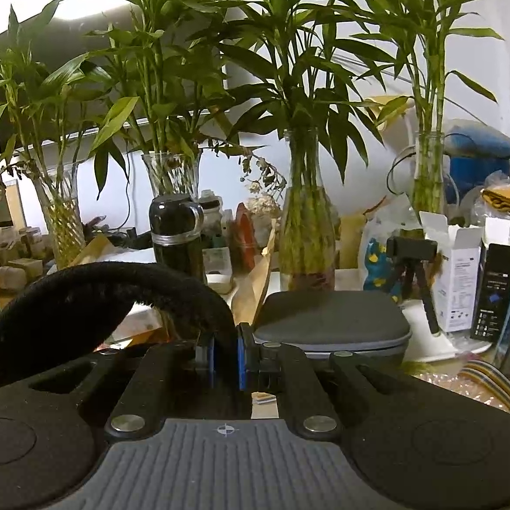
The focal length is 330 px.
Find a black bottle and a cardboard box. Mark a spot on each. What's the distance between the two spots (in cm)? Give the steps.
Black bottle: at (175, 215), depth ≈ 39.2 cm
Cardboard box: at (453, 290), depth ≈ 39.5 cm
Difference in the image plane ≈ 40.9 cm
Depth difference = 39.5 − 39.2 = 0.3 cm
Straight-line distance = √(difference in the image plane² + depth difference²) = √(40.9² + 0.3²) = 40.9 cm
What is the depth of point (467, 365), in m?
0.31
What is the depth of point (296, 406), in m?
0.06
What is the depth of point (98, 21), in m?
0.88
